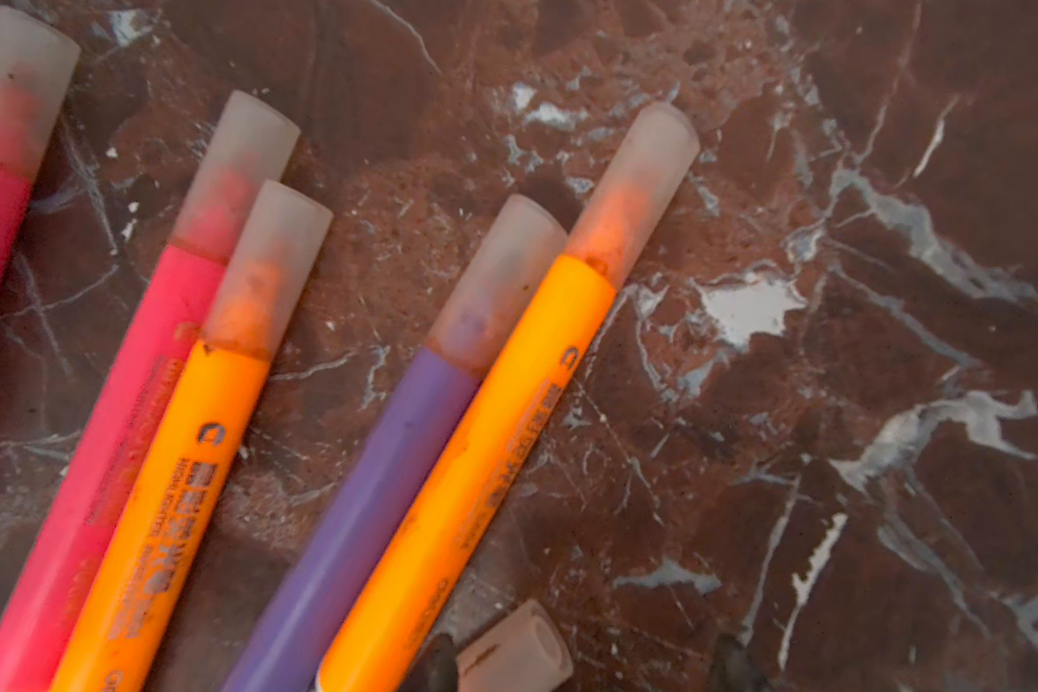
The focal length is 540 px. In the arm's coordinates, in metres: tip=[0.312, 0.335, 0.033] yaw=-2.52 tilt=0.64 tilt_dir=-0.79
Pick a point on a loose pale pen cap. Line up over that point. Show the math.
Loose pale pen cap: pixel (510, 678)
Going straight down, the gripper lands at: (582, 621)
Offset right in the image ~ -0.015 m
Offset up in the image ~ -0.011 m
Image right, in the arm's axes = (cos(yaw), sin(yaw)) = (cos(-2.52), sin(-2.52)) = (-0.813, -0.582)
Image up, in the arm's axes = (-sin(yaw), cos(yaw)) = (0.582, -0.813)
Move = offset right * image right + offset up * image up = -0.015 * (-0.813, -0.582) + (-0.011) * (0.582, -0.813) = (0.006, 0.018) m
Goal = tip + move = (0.312, 0.335) + (0.006, 0.018) = (0.318, 0.353) m
Distance to move = sqrt(0.006**2 + 0.018**2) = 0.019 m
Already lined up (within 0.02 m)? 0.019 < 0.02, so yes
